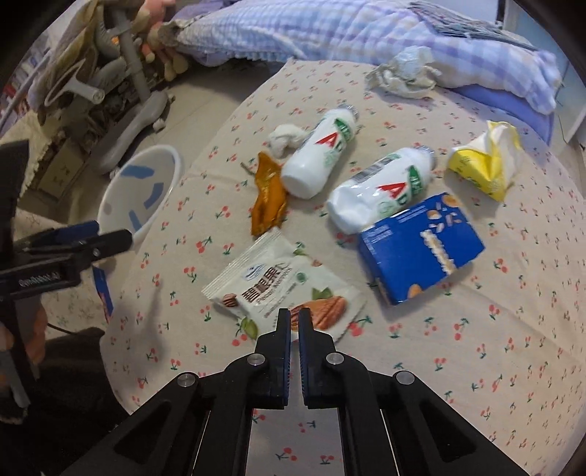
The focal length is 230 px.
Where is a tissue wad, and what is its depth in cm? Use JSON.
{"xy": [285, 139], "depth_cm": 20.1}
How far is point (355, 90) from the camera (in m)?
0.237
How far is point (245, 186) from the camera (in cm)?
21.1
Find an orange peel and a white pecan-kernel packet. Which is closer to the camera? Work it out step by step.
Orange peel: pixel (270, 194), depth ≈ 18.5 cm
White pecan-kernel packet: pixel (281, 289), depth ≈ 15.6 cm
Depths: 15.6 < 18.5
Closer: white pecan-kernel packet
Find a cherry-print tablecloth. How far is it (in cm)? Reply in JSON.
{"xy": [476, 347], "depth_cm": 12.8}
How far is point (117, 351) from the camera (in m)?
0.183
